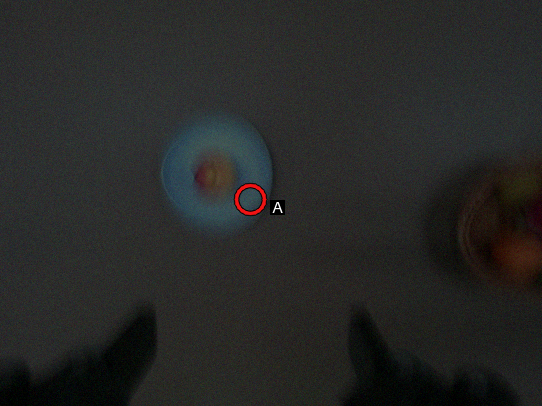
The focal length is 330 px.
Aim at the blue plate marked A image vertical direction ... up
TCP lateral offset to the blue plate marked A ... left: 3.3 centimeters
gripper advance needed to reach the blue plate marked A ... 44.2 centimeters
